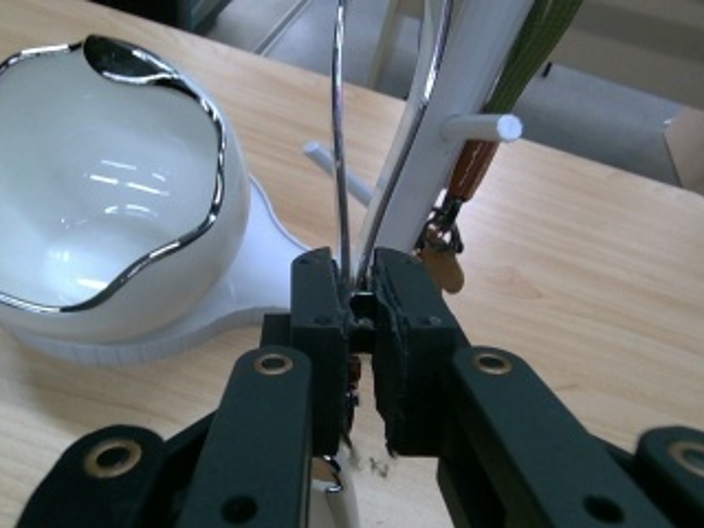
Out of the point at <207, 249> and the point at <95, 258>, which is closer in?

The point at <207, 249>

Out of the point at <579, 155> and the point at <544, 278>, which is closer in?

The point at <544, 278>

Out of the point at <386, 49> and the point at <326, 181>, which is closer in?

The point at <326, 181>

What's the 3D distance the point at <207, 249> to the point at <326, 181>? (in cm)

17.7 centimetres

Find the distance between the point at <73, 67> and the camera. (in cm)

20.5 centimetres

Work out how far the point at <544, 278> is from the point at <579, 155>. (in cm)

162.1 centimetres

